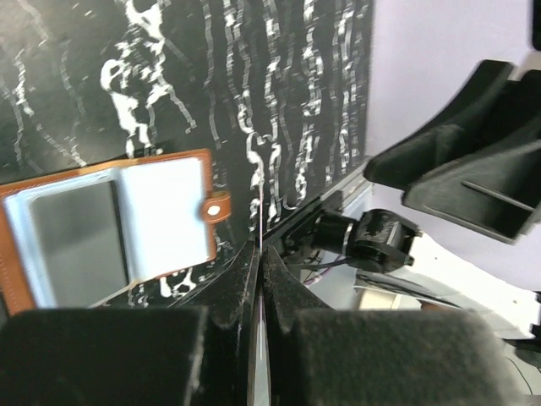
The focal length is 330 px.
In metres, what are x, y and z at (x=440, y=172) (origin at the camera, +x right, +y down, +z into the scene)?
(0.098, -0.018, 0.182)

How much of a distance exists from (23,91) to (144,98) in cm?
8.1

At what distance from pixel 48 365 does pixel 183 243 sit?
0.831ft

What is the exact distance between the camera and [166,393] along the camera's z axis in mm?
29

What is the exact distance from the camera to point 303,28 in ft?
1.34

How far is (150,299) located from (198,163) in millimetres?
130

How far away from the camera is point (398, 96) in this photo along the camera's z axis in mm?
659

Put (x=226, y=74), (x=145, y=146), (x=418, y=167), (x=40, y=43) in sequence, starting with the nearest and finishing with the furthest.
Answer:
(x=40, y=43) < (x=418, y=167) < (x=145, y=146) < (x=226, y=74)

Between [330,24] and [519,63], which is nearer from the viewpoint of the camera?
[330,24]

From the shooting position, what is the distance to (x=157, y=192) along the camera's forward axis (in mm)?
254

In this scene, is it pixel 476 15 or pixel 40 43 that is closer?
pixel 40 43

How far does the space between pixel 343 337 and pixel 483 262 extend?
79.4 cm

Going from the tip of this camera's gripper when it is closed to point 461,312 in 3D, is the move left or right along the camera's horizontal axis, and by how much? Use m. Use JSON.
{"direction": "right", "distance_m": 0.023}

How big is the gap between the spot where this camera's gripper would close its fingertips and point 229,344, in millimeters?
104

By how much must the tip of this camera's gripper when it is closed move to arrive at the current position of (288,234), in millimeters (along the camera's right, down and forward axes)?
(36, 23, 326)

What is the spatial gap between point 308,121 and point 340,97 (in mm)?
111

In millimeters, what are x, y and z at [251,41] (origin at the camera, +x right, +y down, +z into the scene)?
(-13, -166, 335)

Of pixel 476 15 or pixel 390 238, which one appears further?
pixel 476 15

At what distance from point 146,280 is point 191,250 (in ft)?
0.14

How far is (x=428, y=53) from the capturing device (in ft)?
1.97

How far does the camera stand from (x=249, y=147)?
36.7cm

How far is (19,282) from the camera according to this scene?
196 mm

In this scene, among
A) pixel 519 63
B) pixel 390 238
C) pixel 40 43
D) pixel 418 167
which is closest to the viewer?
pixel 40 43

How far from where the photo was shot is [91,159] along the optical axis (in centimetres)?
22.4

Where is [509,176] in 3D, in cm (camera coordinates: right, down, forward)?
(14.5, -1.7, 19.3)

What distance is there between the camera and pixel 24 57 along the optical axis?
0.598 ft

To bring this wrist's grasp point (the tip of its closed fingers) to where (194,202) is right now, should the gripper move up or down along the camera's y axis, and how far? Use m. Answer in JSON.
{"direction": "up", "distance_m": 0.021}
